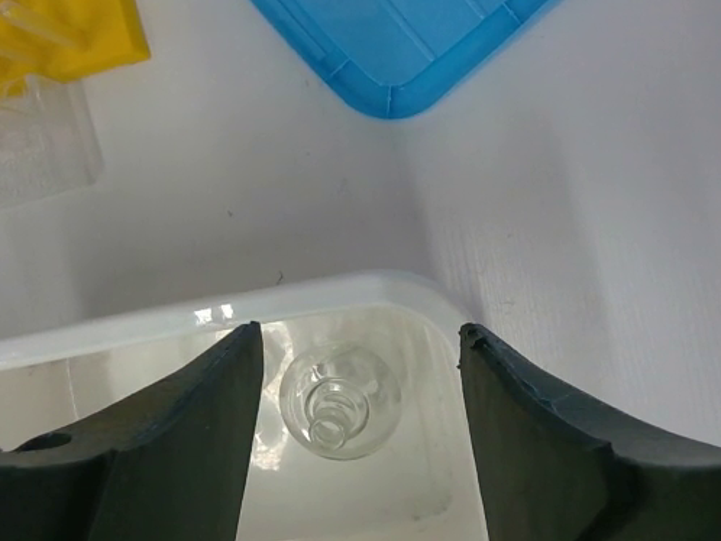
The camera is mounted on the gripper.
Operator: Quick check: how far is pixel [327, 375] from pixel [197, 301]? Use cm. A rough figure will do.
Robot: 20 centimeters
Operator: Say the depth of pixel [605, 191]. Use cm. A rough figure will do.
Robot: 37 centimeters
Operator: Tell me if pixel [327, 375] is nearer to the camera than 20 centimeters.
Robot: No
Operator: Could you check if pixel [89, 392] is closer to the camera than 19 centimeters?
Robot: No
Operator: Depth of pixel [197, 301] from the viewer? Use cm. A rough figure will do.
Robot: 23 centimeters
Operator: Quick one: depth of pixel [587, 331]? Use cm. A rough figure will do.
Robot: 39 centimeters
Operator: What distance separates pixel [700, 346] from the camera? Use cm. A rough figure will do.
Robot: 38 centimeters
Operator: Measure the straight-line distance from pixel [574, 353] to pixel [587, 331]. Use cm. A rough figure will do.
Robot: 2 centimeters
